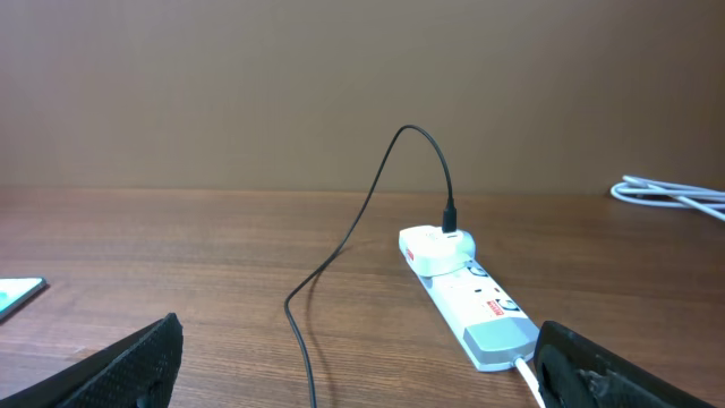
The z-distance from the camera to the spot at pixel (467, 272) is 37.1 cm.
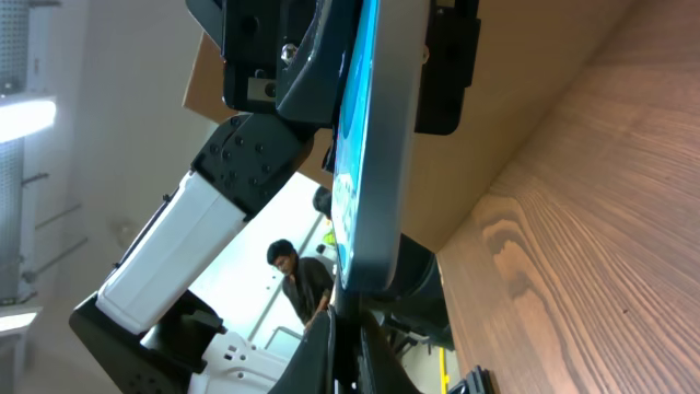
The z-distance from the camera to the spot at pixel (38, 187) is 247.0 cm.
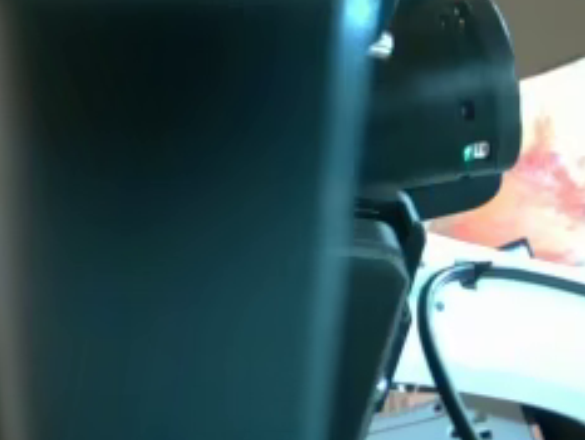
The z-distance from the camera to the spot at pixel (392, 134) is 23.5 cm.
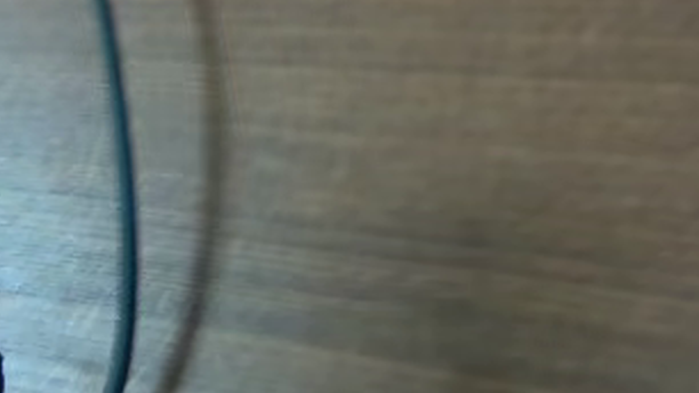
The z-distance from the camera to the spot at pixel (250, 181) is 17.0 cm.
